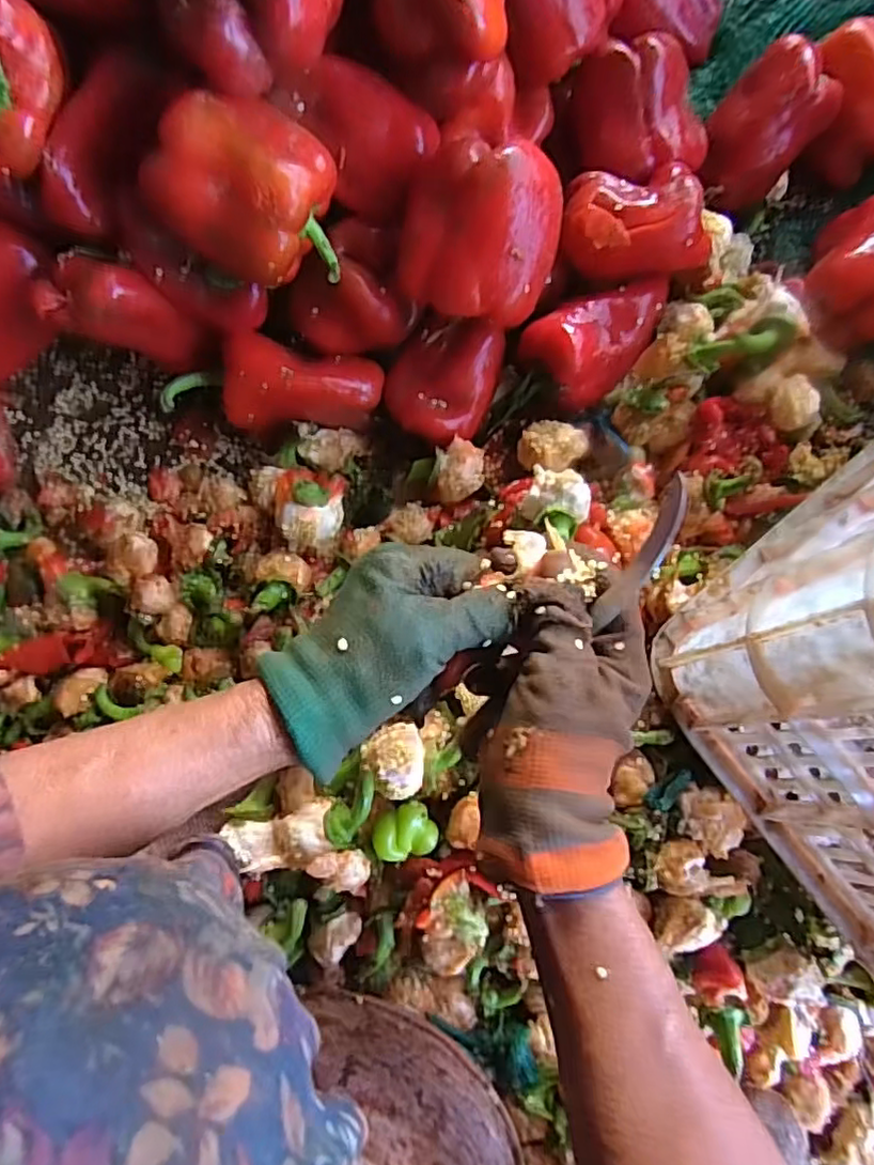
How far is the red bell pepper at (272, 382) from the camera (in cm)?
46.2
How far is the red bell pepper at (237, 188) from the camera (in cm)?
35.7
